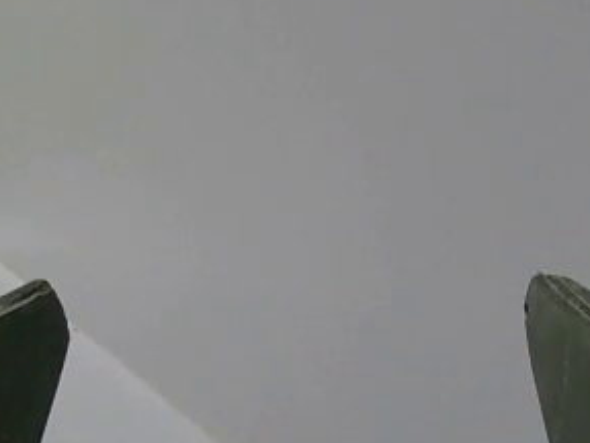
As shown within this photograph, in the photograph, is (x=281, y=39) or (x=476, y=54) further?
(x=281, y=39)

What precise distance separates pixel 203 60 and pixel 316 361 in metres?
0.288

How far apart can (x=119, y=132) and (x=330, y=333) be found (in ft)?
0.876

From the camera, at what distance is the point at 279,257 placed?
725mm

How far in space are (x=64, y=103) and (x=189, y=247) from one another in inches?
7.04

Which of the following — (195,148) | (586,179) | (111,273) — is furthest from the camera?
(111,273)

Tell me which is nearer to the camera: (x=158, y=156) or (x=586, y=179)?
(x=586, y=179)

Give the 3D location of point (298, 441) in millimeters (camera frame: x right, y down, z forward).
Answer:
(3, 207, 766)

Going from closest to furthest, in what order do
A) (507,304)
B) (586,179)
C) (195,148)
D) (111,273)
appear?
(586,179) → (507,304) → (195,148) → (111,273)

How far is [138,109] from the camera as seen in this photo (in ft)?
2.409

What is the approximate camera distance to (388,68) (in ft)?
2.127

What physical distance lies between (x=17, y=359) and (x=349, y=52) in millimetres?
558

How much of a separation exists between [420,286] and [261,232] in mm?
150

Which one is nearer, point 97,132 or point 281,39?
point 281,39

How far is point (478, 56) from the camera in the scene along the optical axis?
0.622m

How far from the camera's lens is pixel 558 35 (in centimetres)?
59.8

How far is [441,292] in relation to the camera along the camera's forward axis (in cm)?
68.3

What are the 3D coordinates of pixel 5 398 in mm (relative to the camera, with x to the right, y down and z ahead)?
(-44, 27, 124)

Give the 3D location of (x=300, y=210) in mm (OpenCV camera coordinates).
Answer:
(5, -10, 706)

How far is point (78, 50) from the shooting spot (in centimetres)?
74.0

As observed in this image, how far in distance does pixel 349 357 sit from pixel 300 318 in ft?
0.185

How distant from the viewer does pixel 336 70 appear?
0.663 m

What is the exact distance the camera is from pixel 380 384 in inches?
28.46
